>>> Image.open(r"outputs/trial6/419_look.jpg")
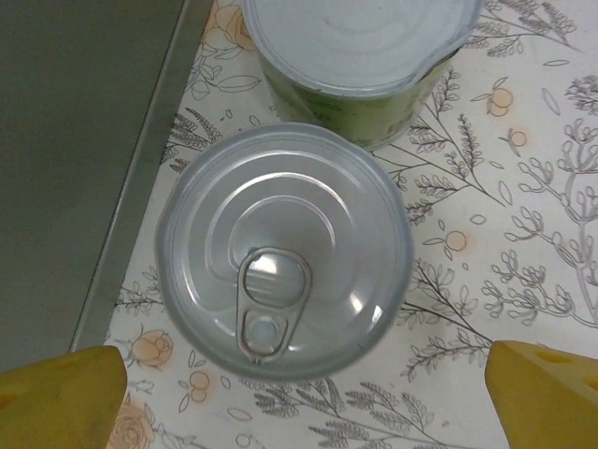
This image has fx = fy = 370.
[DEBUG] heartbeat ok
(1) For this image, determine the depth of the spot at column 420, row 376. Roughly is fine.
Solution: 157 millimeters.
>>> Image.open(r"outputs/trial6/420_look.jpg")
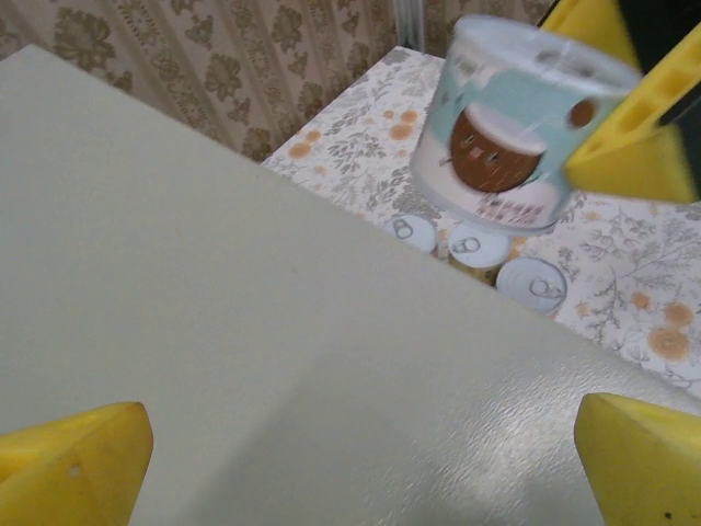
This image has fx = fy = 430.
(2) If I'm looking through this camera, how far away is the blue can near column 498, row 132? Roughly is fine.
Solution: 154 millimeters.
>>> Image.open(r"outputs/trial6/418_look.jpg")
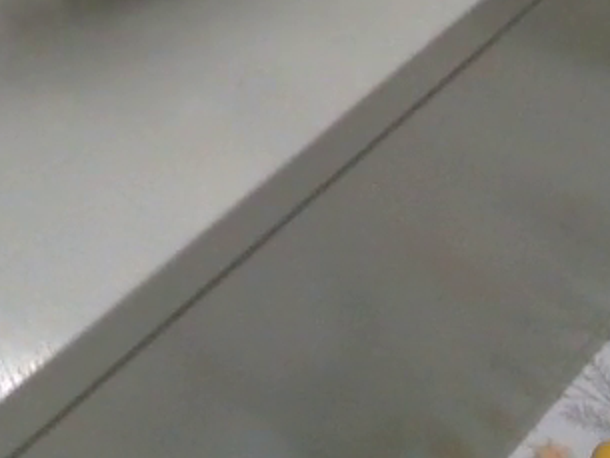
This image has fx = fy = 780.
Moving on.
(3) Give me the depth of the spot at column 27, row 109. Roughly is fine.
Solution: 260 millimeters.
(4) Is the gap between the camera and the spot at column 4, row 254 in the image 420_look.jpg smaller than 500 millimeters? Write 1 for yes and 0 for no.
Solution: 1
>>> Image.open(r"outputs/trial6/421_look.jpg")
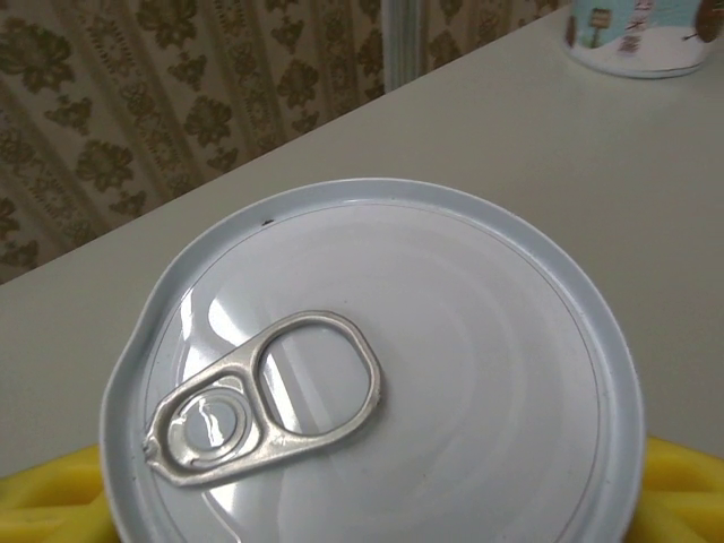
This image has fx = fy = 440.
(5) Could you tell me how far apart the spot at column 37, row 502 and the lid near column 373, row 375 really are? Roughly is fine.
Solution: 50 millimeters.
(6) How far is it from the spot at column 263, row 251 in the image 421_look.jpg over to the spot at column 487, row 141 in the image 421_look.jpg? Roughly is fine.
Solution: 150 millimeters.
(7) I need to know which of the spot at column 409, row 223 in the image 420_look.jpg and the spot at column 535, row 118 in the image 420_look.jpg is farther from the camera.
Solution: The spot at column 409, row 223 in the image 420_look.jpg.
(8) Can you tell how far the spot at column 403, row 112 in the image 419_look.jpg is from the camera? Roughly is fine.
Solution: 132 millimeters.
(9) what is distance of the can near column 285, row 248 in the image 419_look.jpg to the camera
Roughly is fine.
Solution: 105 millimeters.
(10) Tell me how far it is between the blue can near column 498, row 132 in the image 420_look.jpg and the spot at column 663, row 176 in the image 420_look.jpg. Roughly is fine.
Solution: 55 millimeters.
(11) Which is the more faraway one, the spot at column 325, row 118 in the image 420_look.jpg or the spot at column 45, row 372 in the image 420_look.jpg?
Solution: The spot at column 325, row 118 in the image 420_look.jpg.
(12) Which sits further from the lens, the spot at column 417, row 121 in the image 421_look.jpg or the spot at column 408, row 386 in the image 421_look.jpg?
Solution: The spot at column 417, row 121 in the image 421_look.jpg.
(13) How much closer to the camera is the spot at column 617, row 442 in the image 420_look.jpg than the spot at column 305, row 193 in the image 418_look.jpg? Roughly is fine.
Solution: 152 millimeters.
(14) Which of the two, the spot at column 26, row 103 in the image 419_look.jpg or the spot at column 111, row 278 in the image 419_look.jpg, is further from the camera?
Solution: The spot at column 111, row 278 in the image 419_look.jpg.
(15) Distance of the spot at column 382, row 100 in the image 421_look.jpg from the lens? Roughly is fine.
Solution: 228 millimeters.
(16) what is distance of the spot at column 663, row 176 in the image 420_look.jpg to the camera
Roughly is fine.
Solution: 138 millimeters.
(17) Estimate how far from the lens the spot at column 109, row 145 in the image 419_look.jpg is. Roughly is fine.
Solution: 135 millimeters.
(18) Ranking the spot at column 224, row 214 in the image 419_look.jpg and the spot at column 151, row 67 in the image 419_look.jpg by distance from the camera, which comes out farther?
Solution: The spot at column 151, row 67 in the image 419_look.jpg.
